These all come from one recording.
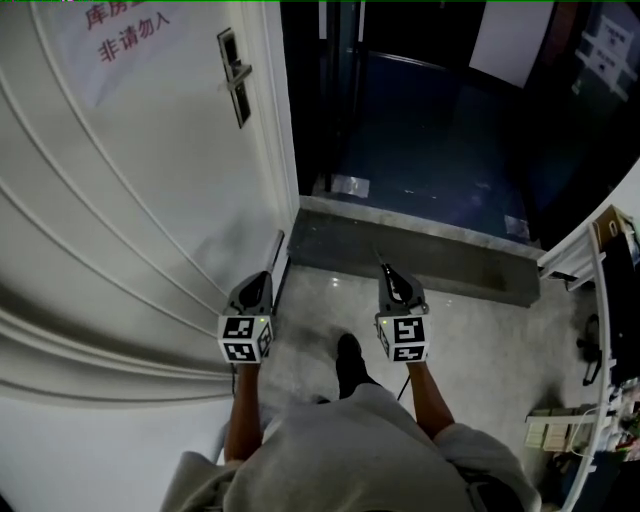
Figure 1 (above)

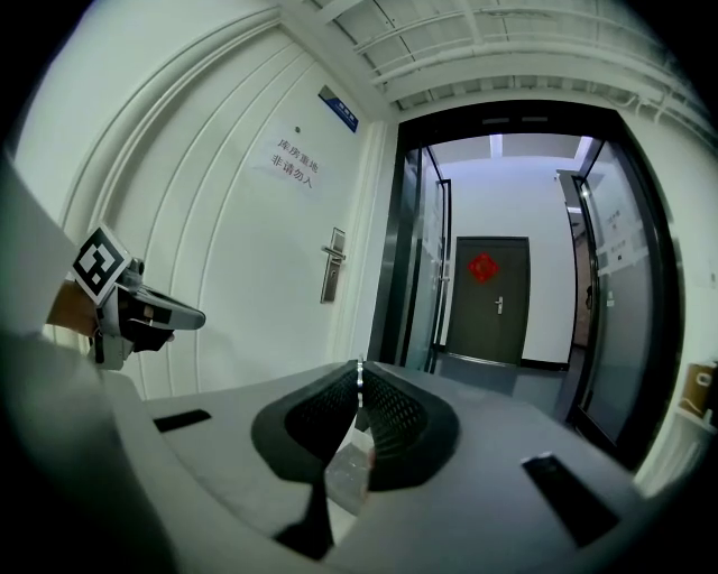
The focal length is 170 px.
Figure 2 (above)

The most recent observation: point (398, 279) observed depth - 96.7 cm.
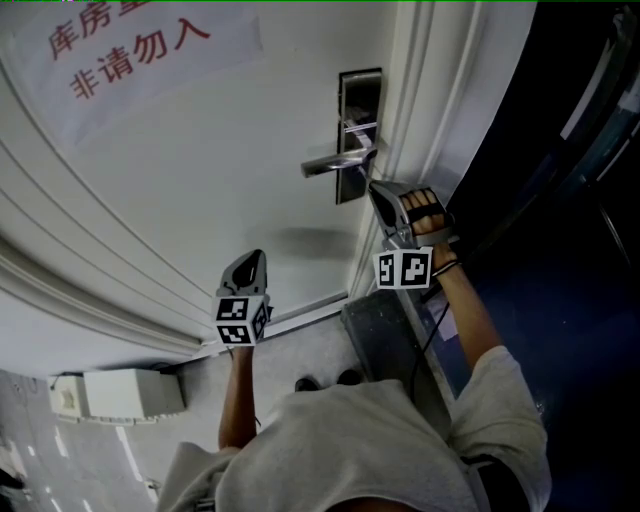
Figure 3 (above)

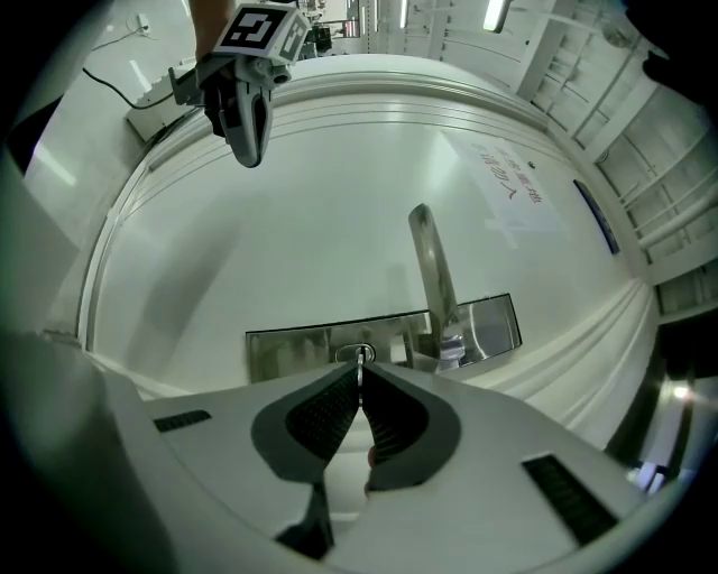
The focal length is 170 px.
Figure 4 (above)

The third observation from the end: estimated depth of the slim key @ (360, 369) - 10.1 cm.
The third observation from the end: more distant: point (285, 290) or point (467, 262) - Point (467, 262).
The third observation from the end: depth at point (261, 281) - 49.1 cm.
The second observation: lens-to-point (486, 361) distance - 239.1 cm.
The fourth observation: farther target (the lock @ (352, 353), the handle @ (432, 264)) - The lock.
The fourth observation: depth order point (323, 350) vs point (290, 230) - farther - Point (290, 230).
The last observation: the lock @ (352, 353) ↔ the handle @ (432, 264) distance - 11.1 cm.
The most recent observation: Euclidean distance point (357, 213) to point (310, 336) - 16.8 cm.
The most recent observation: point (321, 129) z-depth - 29.9 cm.
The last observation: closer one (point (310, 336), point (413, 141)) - Point (310, 336).
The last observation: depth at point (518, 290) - 18.1 cm.
